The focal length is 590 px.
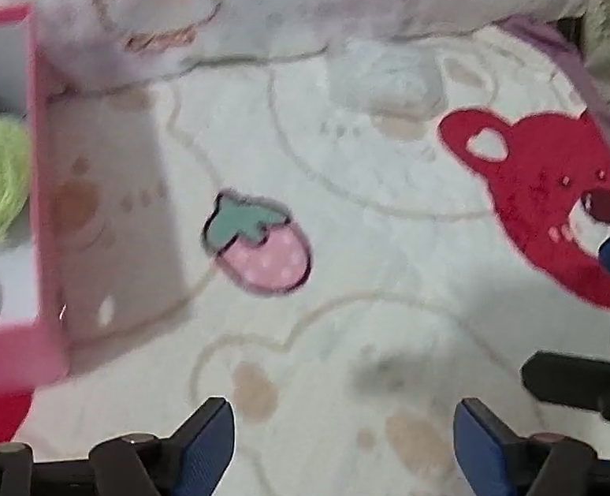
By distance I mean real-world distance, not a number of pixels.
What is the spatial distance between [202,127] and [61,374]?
8.13 inches

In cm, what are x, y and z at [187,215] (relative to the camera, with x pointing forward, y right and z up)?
(39.2, -8.0, 2.2)

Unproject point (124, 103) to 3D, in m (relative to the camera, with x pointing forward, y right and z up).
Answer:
(0.418, -0.135, 0.108)

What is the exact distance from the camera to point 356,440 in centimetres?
34.2

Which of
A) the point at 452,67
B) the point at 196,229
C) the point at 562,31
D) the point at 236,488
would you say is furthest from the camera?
the point at 562,31

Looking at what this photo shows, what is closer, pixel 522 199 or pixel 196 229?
pixel 196 229

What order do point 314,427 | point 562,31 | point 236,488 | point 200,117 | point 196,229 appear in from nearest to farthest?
1. point 236,488
2. point 314,427
3. point 196,229
4. point 200,117
5. point 562,31

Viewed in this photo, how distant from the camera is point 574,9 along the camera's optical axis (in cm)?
58.0

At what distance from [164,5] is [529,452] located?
38.9cm

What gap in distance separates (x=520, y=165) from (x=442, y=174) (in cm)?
7.8

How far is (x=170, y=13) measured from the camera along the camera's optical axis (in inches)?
15.66

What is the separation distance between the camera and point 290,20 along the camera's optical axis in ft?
1.466

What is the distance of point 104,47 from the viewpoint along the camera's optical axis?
39.3cm

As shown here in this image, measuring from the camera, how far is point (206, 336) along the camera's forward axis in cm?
35.7

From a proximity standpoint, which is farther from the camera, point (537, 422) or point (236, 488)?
point (537, 422)

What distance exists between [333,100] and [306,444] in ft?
0.879

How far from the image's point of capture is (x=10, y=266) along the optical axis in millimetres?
346

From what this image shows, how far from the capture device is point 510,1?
1.666ft

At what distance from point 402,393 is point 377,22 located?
12.09 inches

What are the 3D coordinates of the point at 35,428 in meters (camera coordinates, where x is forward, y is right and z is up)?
(0.305, -0.158, -0.103)

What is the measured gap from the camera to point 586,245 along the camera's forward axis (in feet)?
1.466

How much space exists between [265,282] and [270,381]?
0.066 m

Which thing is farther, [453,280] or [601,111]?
[601,111]
